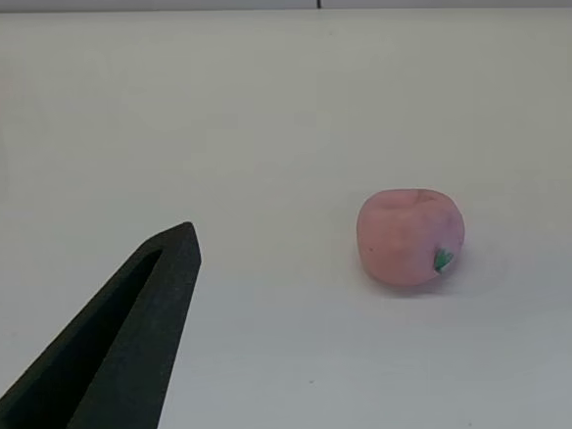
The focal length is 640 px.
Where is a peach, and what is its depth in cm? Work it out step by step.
Pixel: (411, 229)
Opposite edges: (357, 238), (463, 238)
Span in the image = 463 - 357 = 106 px
Actual span ≈ 6.3 cm
Depth = focal length * actual span / span in the image = 640 * 6.3 / 106 = 38.0 cm
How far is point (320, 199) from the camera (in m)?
0.456
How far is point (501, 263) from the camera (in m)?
0.404
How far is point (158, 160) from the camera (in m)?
0.497
